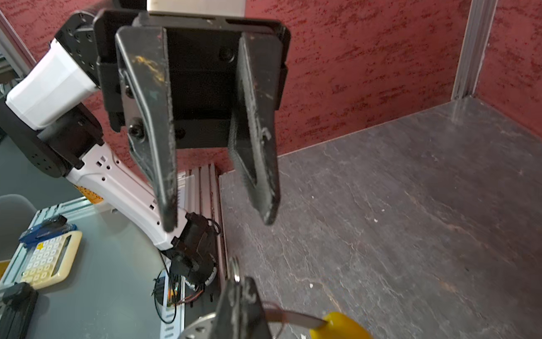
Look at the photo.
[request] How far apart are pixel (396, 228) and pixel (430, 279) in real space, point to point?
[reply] 3.8 inches
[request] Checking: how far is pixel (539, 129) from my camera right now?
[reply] 27.2 inches
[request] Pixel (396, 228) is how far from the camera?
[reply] 23.3 inches
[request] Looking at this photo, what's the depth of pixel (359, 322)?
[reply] 19.6 inches
